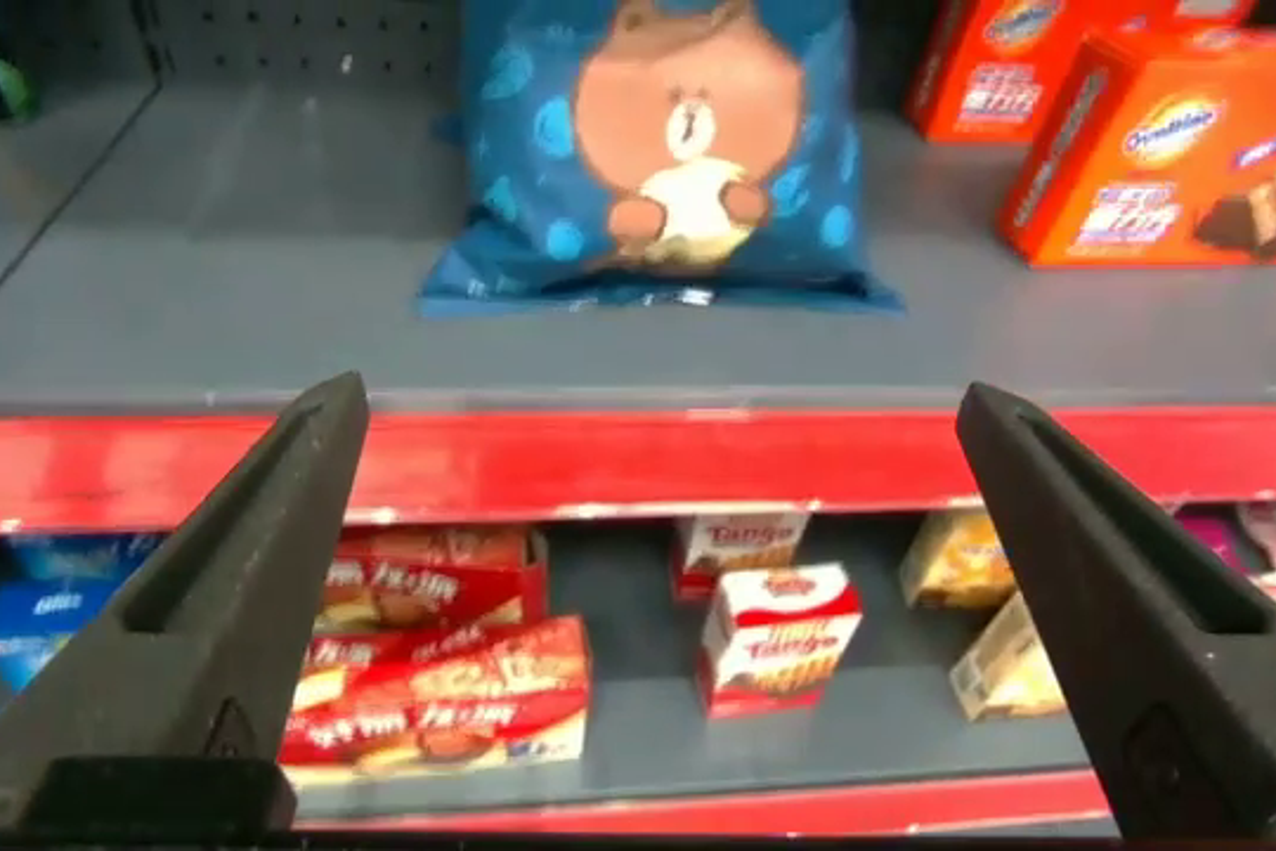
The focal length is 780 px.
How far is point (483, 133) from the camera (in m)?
0.313
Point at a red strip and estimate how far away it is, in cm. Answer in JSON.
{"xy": [41, 473], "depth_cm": 27.2}
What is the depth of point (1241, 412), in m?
0.334
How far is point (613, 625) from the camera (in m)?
0.700
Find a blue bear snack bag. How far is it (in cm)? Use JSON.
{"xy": [660, 121], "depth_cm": 30.6}
